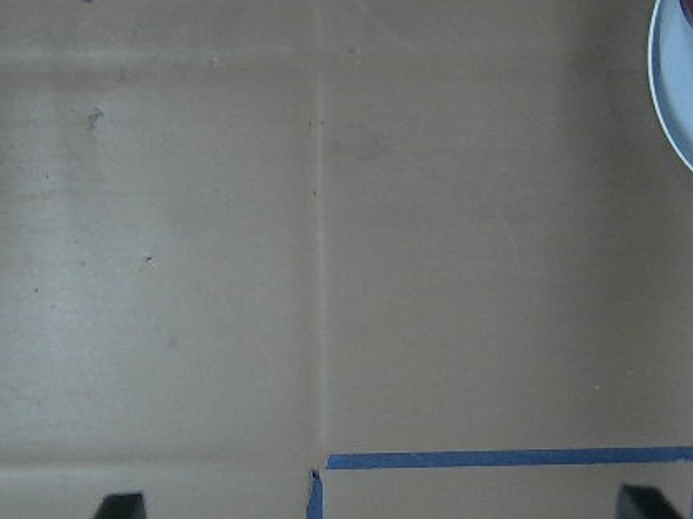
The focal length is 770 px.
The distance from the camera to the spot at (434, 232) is 429 mm.
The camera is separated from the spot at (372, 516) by 474 mm.
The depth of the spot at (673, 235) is 436 mm.
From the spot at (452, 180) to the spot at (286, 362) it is 140 mm.
